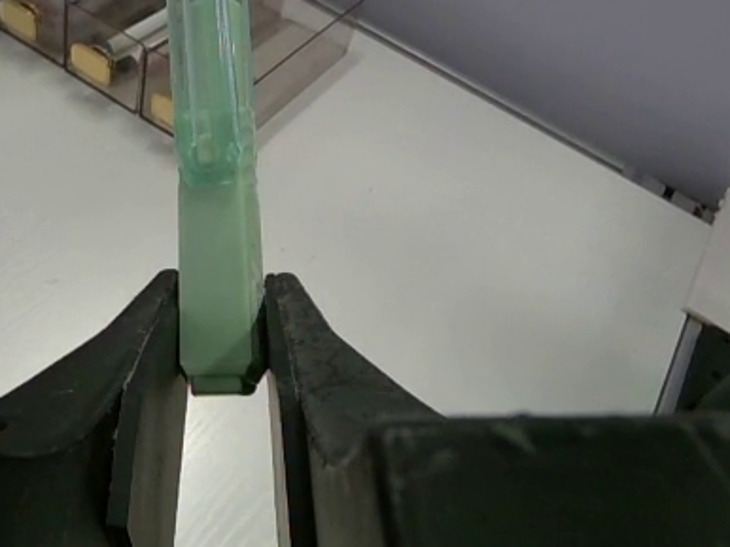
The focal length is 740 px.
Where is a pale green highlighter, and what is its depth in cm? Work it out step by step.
Pixel: (208, 25)
Opposite edges: (170, 70), (252, 67)
Size in the image = sqrt((252 - 170)^2 + (70 - 67)^2) = 82 px
Physical size ≈ 1.4 cm
Distance from the camera = focal length * physical size / size in the image = 740 * 1.4 / 82 = 12.6 cm
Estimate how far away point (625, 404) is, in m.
0.480
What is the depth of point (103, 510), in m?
0.079
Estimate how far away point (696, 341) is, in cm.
52.5
